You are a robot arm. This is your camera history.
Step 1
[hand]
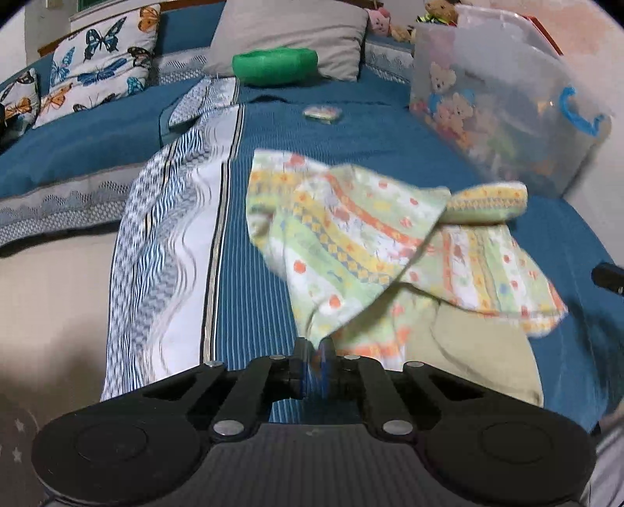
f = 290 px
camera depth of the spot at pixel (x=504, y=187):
26.8 cm
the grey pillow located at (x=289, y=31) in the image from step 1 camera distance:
78.5 cm
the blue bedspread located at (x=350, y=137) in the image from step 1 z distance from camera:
44.8 cm
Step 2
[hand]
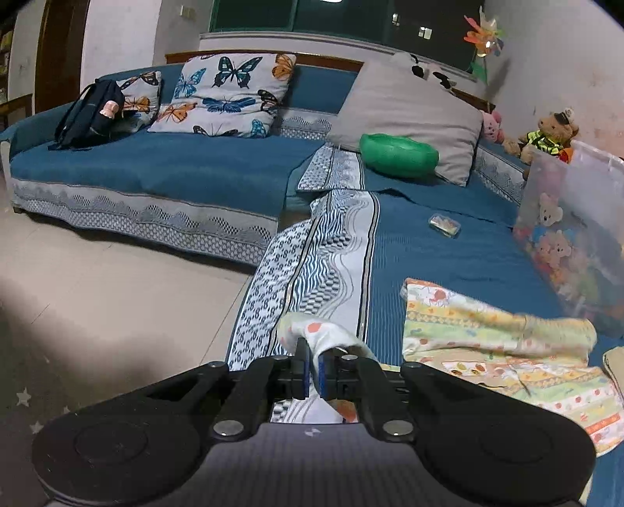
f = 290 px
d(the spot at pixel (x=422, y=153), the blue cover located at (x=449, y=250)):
43.4 cm
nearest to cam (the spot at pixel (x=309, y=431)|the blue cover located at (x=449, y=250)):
the spot at pixel (x=309, y=431)
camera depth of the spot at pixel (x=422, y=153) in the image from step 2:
77.9 cm
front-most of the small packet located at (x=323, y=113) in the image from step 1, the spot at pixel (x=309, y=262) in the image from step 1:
the spot at pixel (x=309, y=262) in the image from step 1
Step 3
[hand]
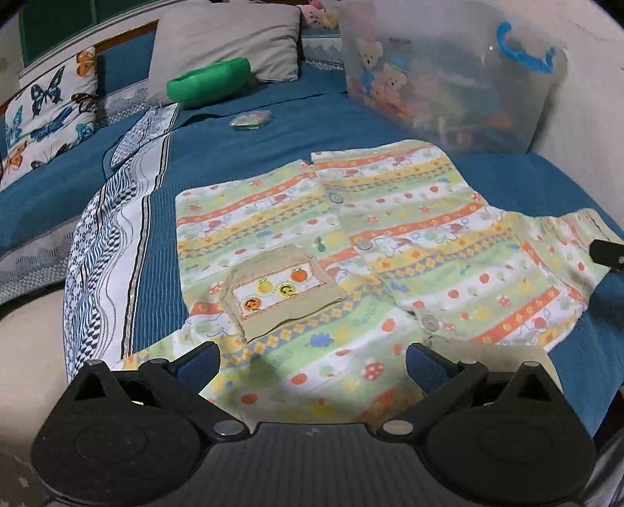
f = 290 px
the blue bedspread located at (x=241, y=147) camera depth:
40.3 cm
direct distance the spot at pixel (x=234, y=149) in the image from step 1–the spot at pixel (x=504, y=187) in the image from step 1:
37.2 cm
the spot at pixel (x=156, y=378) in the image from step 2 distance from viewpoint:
58.4 cm
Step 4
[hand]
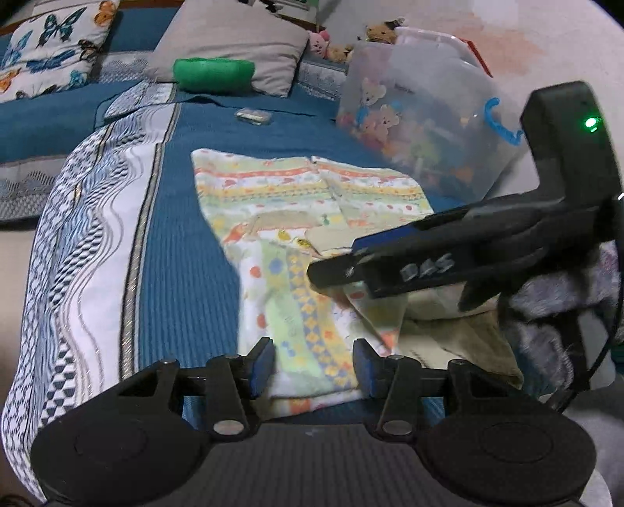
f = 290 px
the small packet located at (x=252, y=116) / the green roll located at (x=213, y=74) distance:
33.4 cm
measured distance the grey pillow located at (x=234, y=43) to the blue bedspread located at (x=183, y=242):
105.3 cm
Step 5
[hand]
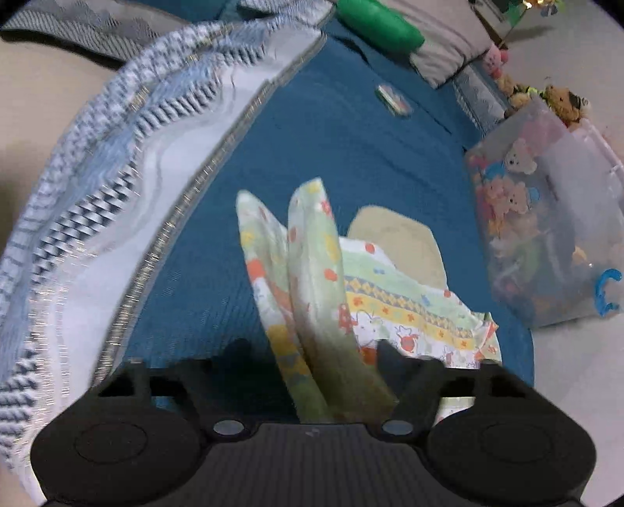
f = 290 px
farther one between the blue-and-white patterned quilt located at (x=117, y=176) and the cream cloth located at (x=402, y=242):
the cream cloth
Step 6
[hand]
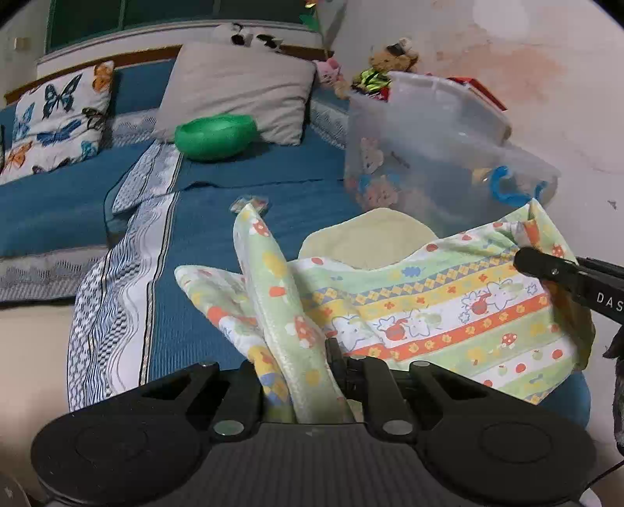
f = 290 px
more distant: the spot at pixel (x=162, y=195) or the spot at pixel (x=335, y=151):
the spot at pixel (x=335, y=151)
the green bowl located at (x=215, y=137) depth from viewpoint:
71.2 cm
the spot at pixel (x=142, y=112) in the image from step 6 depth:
96.3 cm
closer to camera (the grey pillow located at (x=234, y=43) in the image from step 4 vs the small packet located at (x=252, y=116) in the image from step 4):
the small packet
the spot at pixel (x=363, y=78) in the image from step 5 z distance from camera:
38.4 cm
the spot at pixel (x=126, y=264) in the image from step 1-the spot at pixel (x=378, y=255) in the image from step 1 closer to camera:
the spot at pixel (x=378, y=255) in the image from step 1
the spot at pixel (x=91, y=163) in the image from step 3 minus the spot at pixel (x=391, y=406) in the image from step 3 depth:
39.7 cm
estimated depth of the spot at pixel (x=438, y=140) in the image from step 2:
96.7 cm
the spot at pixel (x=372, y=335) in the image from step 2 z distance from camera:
32.0 cm
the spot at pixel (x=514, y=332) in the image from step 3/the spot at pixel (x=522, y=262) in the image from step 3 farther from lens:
the spot at pixel (x=522, y=262) in the image from step 3
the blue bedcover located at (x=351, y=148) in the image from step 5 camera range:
29.0 cm
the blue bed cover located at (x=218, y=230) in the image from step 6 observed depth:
49.9 cm
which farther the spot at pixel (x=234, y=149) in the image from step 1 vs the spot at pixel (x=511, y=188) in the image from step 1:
the spot at pixel (x=234, y=149) in the image from step 1
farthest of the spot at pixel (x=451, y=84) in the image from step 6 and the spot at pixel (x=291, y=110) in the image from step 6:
the spot at pixel (x=291, y=110) in the image from step 6
